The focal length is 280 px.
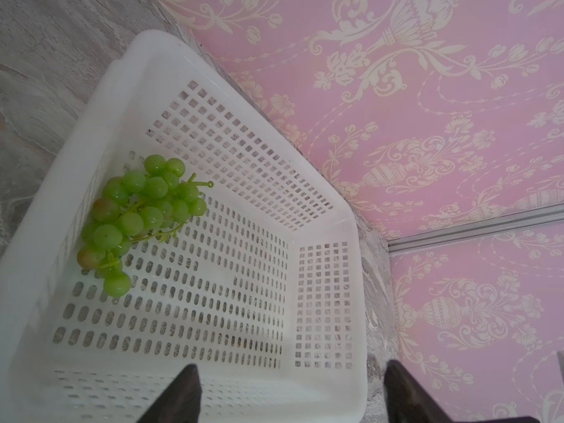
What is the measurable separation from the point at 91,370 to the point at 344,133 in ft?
1.653

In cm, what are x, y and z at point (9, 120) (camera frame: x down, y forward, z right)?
(-6.5, 22.3, -20.8)

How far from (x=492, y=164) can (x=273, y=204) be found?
50.0cm

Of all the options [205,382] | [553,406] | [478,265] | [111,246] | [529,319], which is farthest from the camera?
[478,265]

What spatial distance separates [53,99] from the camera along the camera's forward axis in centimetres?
25.0

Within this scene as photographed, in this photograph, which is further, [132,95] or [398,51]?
[398,51]

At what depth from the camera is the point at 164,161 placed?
0.277 metres

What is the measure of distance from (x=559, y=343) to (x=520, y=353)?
2.98 inches

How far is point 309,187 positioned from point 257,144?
9.7cm

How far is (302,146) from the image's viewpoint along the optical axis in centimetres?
59.4

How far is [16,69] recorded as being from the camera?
0.775 ft

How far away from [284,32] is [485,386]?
81.5 cm

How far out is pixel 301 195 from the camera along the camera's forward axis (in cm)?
39.1

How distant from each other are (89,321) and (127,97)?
0.543ft

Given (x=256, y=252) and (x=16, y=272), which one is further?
(x=256, y=252)

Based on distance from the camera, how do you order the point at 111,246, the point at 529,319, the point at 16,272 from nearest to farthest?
the point at 16,272
the point at 111,246
the point at 529,319

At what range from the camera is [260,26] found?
41.0cm

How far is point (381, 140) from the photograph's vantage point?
0.555 m

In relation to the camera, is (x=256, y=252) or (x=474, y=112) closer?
(x=256, y=252)

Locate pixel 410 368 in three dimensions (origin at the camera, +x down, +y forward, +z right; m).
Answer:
(0.401, 0.734, 0.352)

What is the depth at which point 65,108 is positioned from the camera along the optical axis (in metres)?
0.256

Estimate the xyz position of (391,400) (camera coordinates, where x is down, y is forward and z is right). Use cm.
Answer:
(5.7, 8.6, 3.5)

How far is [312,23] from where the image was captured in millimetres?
399
